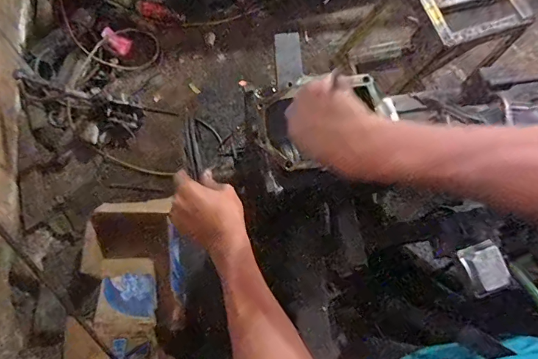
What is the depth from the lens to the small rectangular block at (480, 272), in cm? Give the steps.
Edge pixels: (475, 244), (495, 291)
Physical size across the view ≈ 9.1 cm
Apparent size = sqrt((495 - 475)^2 + (291 - 244)^2) = 51 px
Focal length ≈ 420 px
Depth = focal length * physical size / apparent size = 420 * 9.1 / 51 = 74.9 cm
